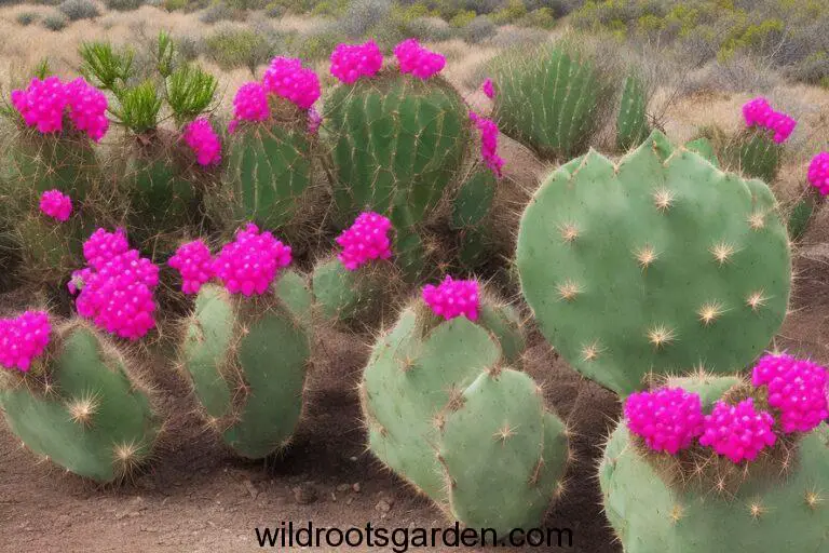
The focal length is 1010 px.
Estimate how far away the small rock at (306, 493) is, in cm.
343.8
